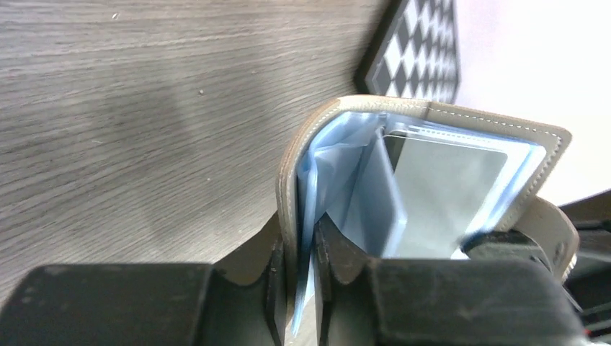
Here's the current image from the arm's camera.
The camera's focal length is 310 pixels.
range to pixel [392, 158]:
13.9 cm
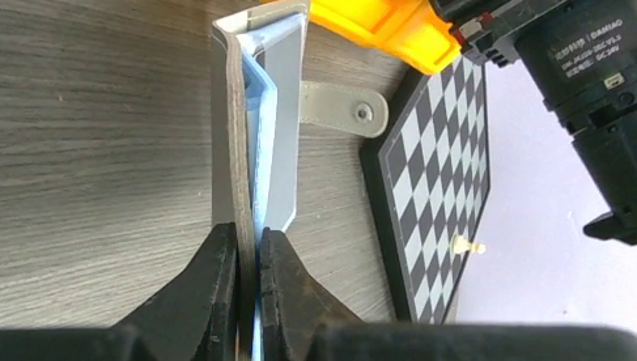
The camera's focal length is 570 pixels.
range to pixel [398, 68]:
50.7 cm
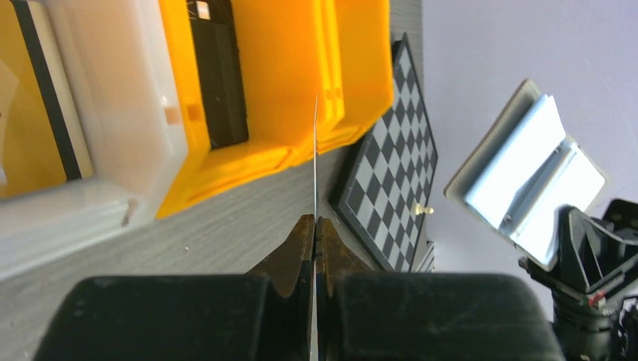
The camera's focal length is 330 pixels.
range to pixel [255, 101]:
25.6 cm
